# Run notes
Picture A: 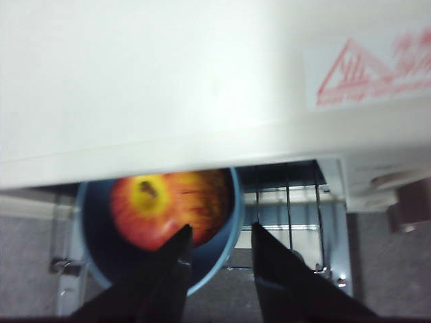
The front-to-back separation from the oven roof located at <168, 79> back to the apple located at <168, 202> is 0.063 m.
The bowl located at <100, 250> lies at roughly 0.202 m from the camera.
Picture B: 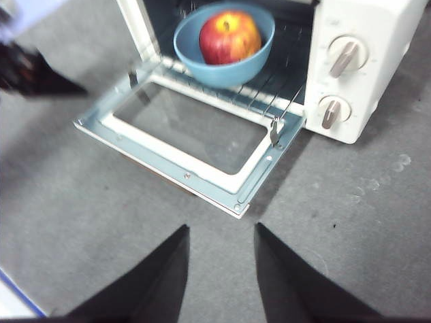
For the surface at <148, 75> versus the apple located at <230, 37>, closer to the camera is the apple located at <230, 37>.
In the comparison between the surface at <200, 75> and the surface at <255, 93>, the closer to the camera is the surface at <200, 75>.
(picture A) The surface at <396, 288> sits 0.243 m from the camera.
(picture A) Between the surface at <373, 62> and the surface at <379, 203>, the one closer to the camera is the surface at <373, 62>.
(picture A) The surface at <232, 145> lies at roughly 0.101 m from the camera.
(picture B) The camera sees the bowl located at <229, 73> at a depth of 0.348 m.
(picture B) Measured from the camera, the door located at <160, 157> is 0.379 m away.
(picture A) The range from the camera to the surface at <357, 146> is 0.091 m.
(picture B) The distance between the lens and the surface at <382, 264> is 0.322 m.
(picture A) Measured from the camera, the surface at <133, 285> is 0.079 m away.
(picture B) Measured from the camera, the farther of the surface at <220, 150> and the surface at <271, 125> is the surface at <220, 150>.
